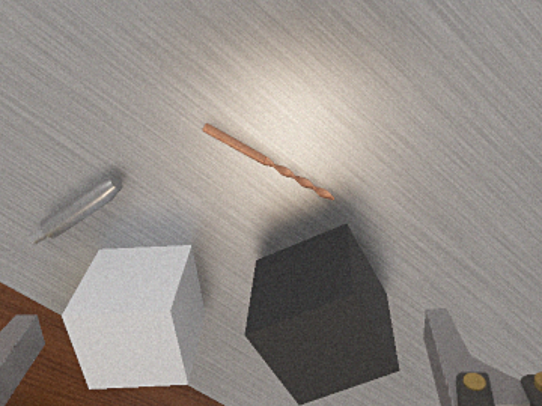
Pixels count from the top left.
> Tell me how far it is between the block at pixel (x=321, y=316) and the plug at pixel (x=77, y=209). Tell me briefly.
Roughly 112 millimeters in a straight line.
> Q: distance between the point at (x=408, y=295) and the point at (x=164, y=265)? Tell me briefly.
117 millimeters or so.
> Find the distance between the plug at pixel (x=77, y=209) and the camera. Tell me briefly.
Estimated at 240 millimeters.
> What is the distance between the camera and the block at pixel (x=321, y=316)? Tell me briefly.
It's 214 millimeters away.
